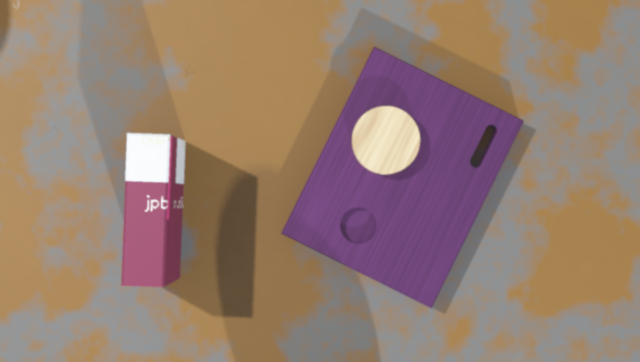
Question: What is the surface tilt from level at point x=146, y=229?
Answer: 0°

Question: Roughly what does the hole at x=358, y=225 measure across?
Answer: 1.4 cm

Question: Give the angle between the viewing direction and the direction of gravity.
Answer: 1°

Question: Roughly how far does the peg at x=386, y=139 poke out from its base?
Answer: 0.6 cm

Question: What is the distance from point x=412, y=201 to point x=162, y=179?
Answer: 9.9 cm

